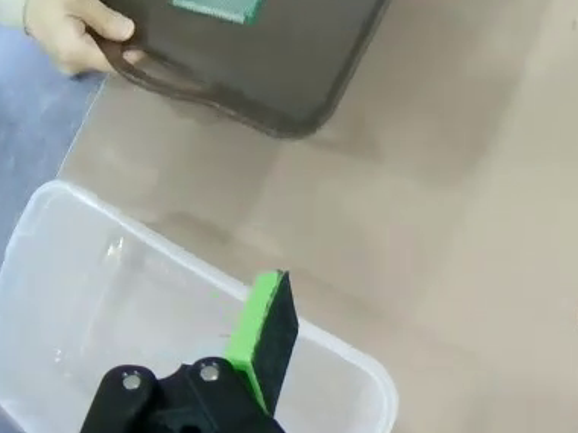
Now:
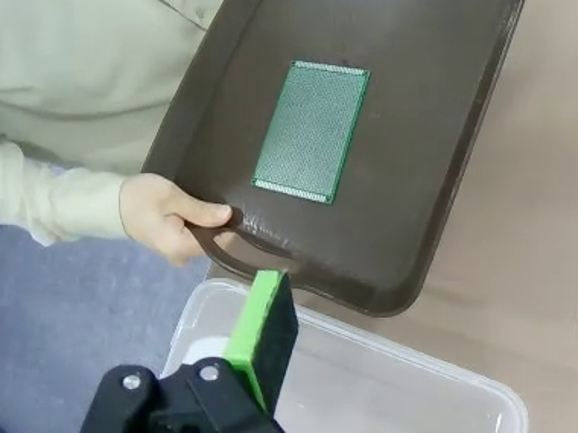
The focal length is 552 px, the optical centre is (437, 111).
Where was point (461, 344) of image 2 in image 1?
[325, 298]
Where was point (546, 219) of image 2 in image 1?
[444, 168]
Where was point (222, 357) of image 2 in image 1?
on the gripper
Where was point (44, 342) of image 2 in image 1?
out of view
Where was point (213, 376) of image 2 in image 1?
on the gripper
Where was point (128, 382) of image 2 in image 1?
on the gripper
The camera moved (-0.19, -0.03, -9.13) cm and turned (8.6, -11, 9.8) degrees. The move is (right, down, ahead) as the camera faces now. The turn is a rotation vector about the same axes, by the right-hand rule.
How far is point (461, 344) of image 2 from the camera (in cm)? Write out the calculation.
Same point in image 1: (325, 298)
Lens distortion: too large to triangulate
Depth by eye ≈ 50.3 cm
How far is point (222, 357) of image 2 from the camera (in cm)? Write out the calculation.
Same point in image 1: it moves with the camera, so can't triangulate
Depth by eye ≈ 10.0 cm
